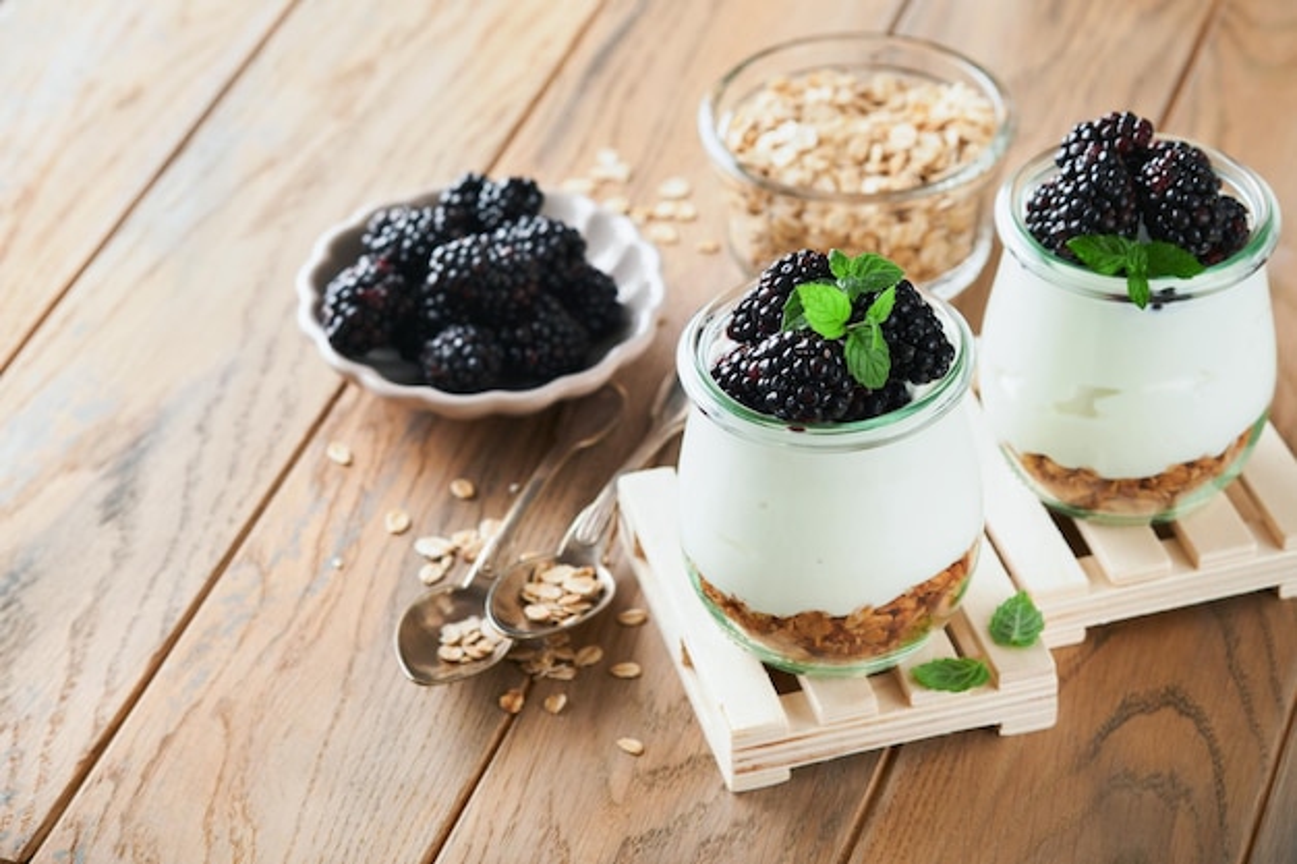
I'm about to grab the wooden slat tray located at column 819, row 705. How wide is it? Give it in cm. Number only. 10.7
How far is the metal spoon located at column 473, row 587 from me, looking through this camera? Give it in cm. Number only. 75.1
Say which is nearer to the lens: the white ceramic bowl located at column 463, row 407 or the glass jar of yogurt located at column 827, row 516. glass jar of yogurt
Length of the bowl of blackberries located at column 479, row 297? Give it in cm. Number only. 10.9
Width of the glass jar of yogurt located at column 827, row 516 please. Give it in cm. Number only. 9.3
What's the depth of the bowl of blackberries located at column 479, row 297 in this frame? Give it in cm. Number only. 79.3
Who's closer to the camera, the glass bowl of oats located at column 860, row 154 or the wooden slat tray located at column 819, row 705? wooden slat tray
